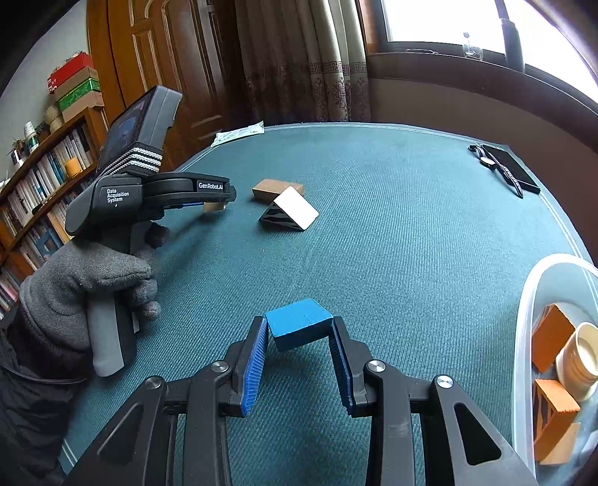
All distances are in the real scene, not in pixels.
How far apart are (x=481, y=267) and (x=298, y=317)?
6.30 inches

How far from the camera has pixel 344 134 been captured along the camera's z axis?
0.41 metres

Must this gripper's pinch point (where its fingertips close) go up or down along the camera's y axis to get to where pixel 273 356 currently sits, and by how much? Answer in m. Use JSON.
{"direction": "down", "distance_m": 0.023}

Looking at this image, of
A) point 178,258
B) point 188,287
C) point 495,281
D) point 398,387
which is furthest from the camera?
point 178,258

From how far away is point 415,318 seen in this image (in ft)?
0.45

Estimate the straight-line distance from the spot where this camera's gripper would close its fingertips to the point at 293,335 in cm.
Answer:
2.0

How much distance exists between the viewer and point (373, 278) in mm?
167

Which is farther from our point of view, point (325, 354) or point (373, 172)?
point (373, 172)

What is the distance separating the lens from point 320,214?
0.23m

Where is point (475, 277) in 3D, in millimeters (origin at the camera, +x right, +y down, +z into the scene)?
(141, 12, 147)

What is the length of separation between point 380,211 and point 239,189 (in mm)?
194

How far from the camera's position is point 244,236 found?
0.742ft

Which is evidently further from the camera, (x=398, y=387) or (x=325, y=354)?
(x=325, y=354)

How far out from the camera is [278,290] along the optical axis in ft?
0.57

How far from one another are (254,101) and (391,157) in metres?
0.93

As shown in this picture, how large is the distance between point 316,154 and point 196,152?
99.9cm

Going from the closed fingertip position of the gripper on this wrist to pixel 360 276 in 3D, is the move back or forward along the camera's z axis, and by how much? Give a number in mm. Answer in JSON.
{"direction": "forward", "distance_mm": 41}

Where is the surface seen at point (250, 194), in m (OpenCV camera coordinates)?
(-0.065, -0.089, 0.287)

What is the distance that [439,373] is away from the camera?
109mm

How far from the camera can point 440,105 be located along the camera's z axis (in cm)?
51.3

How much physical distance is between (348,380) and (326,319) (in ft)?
0.14

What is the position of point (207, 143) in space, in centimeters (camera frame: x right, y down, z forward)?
(-50.3, -64.9, 105.1)

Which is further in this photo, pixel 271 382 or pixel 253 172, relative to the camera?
pixel 253 172

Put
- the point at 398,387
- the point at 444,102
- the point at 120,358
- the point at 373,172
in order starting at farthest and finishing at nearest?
the point at 444,102
the point at 373,172
the point at 120,358
the point at 398,387

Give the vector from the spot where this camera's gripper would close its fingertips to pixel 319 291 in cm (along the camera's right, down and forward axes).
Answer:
(1.3, -1.6, 3.7)

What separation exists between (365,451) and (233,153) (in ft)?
1.67

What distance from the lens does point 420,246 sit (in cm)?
17.9
